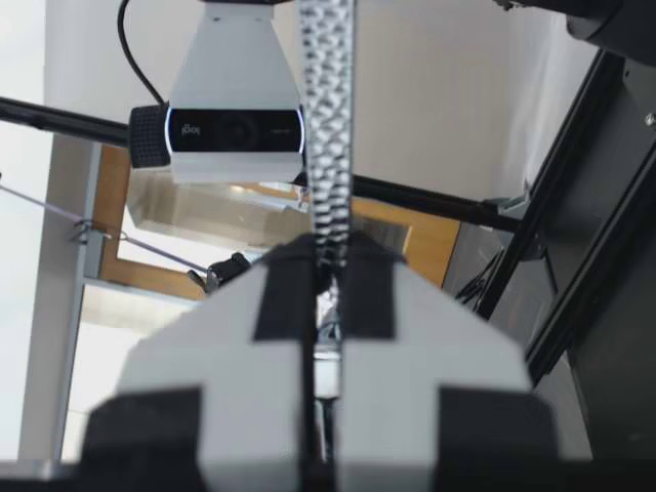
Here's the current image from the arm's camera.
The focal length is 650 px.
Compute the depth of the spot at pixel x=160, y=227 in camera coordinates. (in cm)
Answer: 441.9 cm.
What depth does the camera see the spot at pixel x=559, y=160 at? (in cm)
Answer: Looks like 68.1 cm.
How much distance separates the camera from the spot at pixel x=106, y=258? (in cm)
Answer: Maybe 448.6 cm.
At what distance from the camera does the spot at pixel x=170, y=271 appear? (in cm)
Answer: About 450.6 cm from the camera.
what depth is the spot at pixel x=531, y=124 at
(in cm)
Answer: Looks like 75.1 cm.
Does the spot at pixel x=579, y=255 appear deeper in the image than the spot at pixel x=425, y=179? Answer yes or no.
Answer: No.
